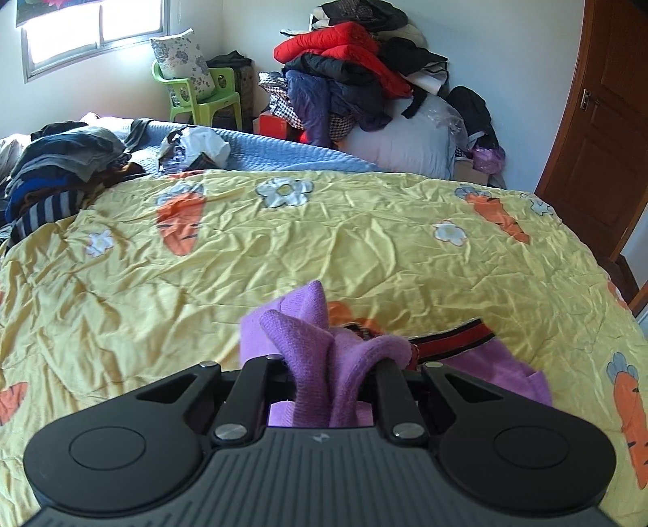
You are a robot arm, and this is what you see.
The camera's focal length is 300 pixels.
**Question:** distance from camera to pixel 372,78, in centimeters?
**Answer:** 116.9 cm.

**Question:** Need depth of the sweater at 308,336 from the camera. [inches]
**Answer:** 4.0 in.

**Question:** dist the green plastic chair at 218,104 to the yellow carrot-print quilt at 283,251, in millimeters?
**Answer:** 1743 mm.

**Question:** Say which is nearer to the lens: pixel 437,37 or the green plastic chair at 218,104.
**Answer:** Pixel 437,37.

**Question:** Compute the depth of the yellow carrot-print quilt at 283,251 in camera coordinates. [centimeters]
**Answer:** 41.1 cm.

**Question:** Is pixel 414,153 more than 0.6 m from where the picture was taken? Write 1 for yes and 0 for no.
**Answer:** 1

